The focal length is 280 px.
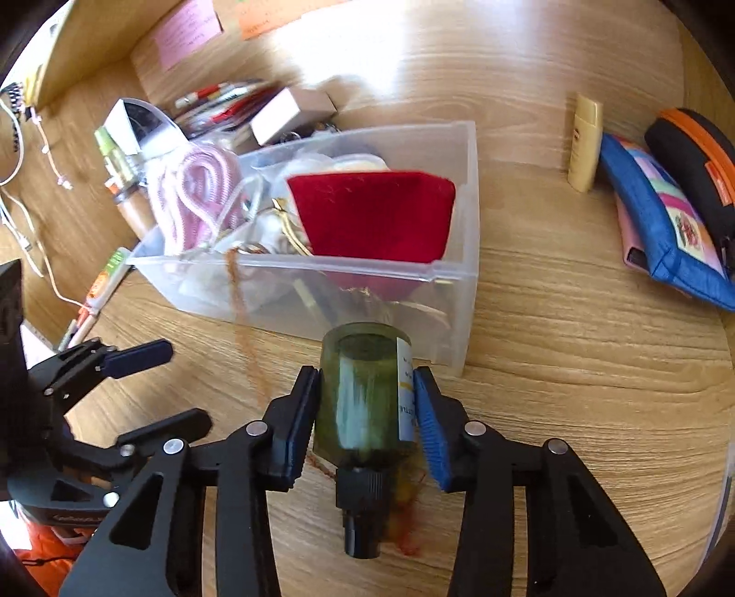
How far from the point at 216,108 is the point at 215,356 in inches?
10.42

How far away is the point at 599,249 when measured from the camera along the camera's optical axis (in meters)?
0.165

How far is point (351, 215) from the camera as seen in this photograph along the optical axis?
12.5 cm

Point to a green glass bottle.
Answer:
(362, 394)

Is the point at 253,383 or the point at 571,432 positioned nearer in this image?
the point at 571,432

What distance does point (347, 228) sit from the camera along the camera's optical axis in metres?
0.130

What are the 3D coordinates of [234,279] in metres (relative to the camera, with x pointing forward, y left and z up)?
(0.138, 0.067, 0.013)

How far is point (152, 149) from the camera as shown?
25.7cm

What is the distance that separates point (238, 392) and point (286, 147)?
21.5 cm

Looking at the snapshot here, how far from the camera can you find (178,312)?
23.1 centimetres

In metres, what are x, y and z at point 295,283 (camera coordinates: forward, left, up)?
(0.120, 0.029, 0.009)

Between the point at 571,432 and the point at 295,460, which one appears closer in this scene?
the point at 295,460

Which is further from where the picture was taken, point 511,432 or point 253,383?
point 253,383

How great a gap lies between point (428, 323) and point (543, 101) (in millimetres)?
281

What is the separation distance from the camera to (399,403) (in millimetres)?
98

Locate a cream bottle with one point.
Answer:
(585,142)

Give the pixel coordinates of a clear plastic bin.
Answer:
(459,202)

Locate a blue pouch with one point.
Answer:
[665,220]

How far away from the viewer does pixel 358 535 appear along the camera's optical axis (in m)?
0.071

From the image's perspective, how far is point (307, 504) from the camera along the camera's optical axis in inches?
4.48

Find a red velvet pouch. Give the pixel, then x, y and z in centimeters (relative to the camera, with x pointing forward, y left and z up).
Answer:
[372,220], at (12.2, -0.4, 3.7)

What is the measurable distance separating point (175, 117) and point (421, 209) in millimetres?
425
